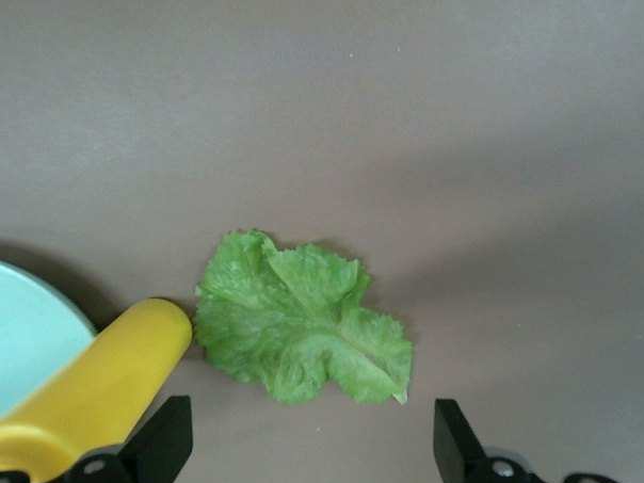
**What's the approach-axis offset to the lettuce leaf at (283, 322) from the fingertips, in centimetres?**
12.0 cm

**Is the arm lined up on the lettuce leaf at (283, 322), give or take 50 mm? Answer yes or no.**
Yes

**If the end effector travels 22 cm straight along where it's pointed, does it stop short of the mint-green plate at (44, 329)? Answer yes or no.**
No

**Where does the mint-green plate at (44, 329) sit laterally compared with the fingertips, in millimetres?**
193 mm to the left

